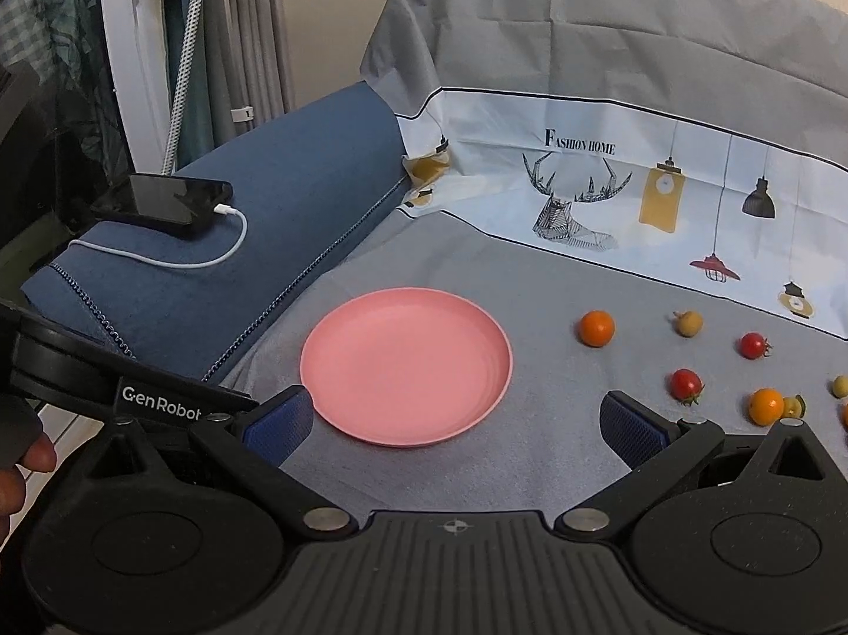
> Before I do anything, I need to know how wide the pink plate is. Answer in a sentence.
That'd be about 7.9 inches.
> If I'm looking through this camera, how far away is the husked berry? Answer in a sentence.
It's roughly 13.9 inches from the lens.
